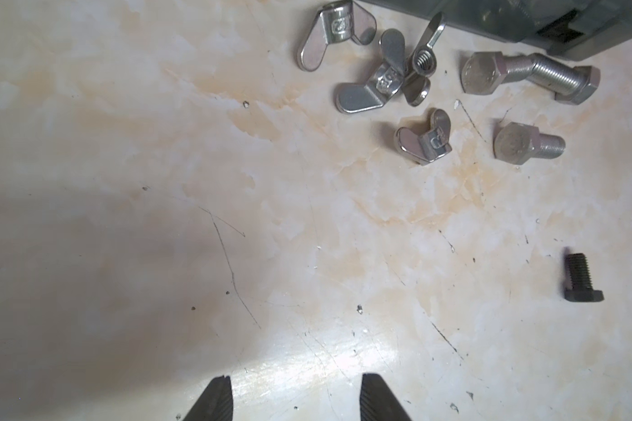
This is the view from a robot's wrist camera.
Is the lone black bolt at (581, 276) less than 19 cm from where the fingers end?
No
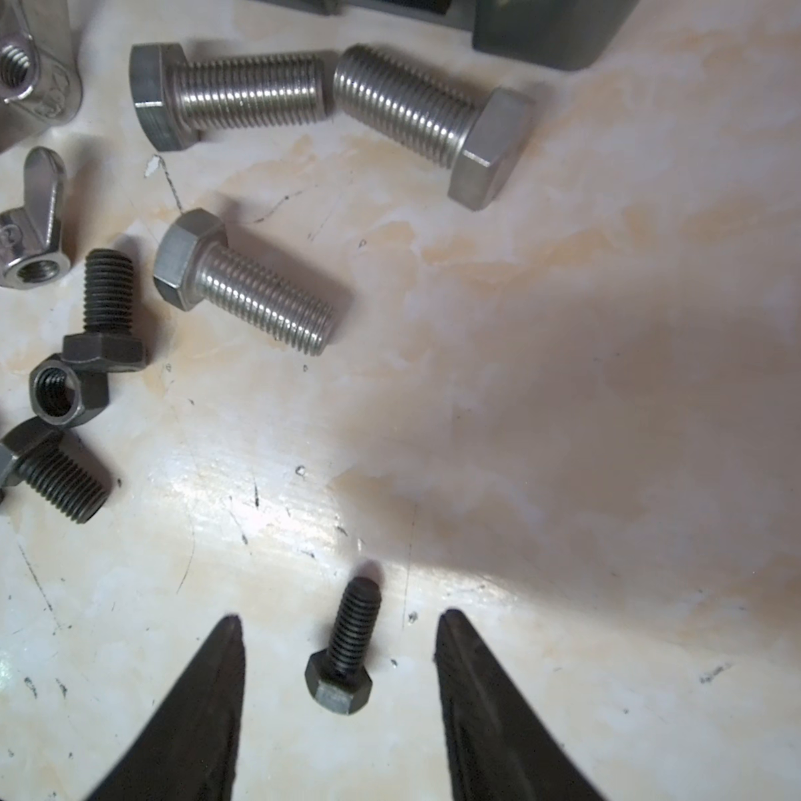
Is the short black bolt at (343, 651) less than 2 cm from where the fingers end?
No
